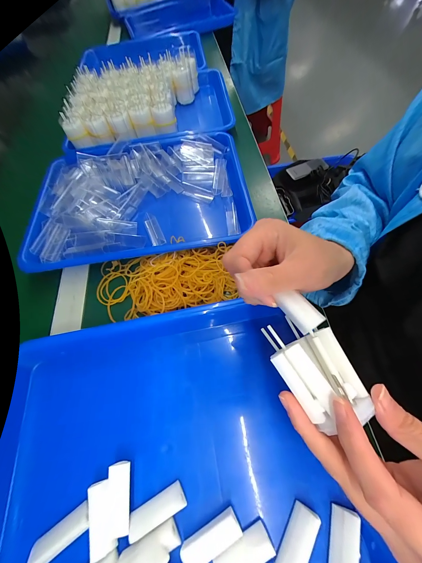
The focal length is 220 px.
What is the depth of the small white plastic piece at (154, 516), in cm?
18.4
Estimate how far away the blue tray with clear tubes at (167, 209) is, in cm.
35.9
